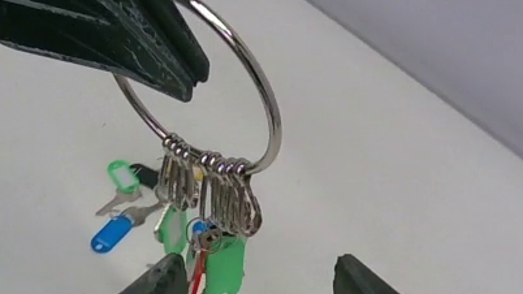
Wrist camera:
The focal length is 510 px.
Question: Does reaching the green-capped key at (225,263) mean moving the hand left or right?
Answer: Left.

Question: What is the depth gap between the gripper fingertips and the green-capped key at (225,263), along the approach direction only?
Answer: 5.8cm.

